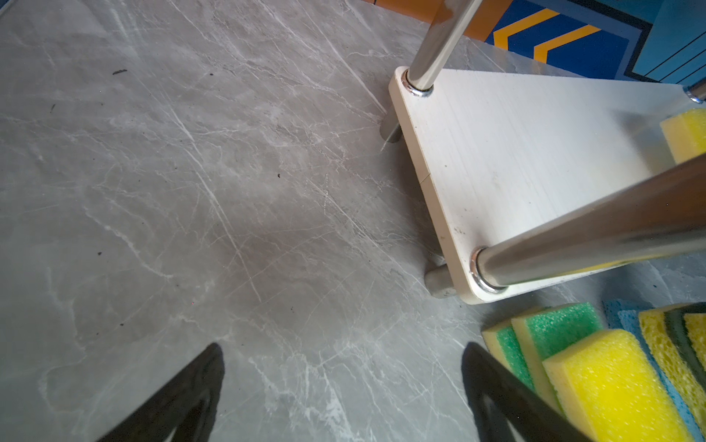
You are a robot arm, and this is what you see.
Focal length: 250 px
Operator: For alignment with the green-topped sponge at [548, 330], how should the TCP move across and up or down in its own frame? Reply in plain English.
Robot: Go 160 mm right and 71 mm down.
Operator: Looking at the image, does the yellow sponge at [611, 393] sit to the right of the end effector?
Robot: yes
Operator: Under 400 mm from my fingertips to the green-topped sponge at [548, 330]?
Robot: yes
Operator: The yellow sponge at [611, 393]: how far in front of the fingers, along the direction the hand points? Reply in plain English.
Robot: Close to 29 mm.
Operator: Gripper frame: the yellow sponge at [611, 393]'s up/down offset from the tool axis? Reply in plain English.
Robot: Shift 75 mm down to line up.
